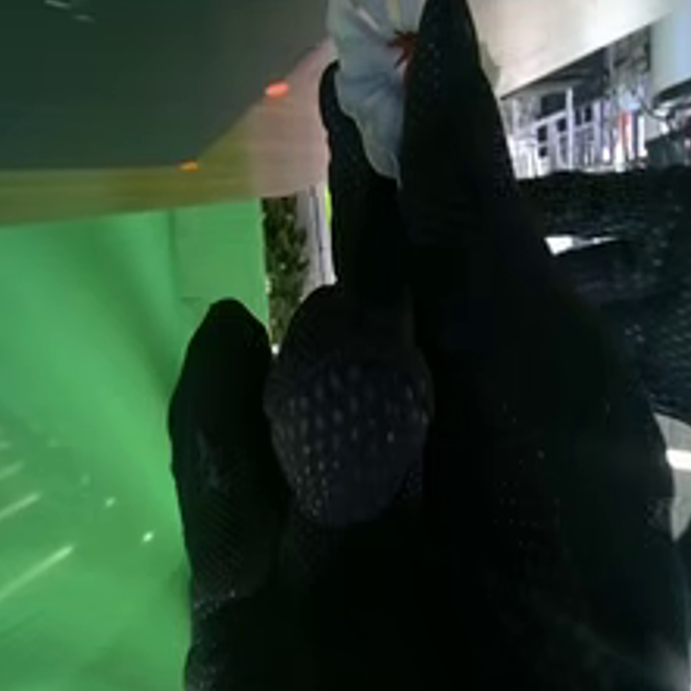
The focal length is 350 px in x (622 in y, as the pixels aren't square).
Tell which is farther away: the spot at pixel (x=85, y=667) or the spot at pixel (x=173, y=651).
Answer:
the spot at pixel (x=173, y=651)
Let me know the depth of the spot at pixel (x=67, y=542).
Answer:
About 78.4cm from the camera.
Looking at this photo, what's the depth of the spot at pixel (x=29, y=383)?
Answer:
The camera is 72.7cm from the spot at pixel (x=29, y=383).
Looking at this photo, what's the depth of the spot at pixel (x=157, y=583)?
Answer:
I'd say 92.4cm.
